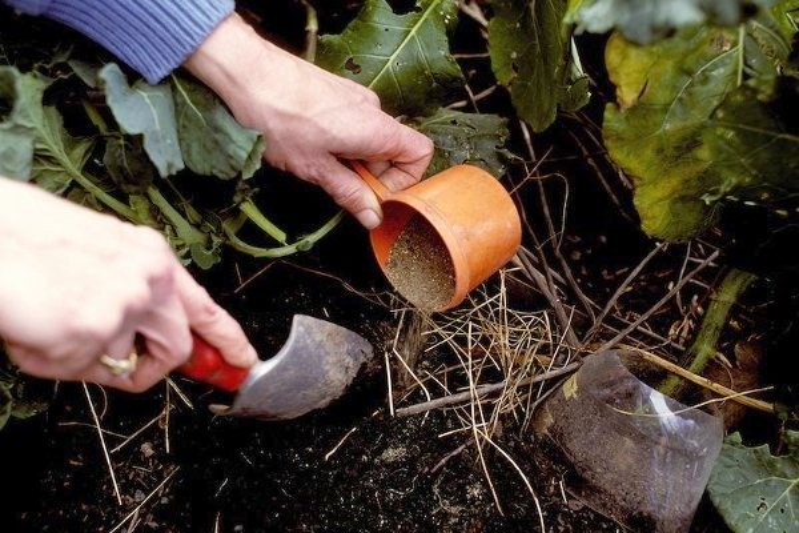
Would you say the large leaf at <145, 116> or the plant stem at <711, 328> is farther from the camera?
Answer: The plant stem.
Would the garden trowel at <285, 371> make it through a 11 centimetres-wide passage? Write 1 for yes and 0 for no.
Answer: 1
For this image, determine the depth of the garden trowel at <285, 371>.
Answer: 69 centimetres.
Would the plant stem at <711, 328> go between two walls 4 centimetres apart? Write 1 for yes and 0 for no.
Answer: 1
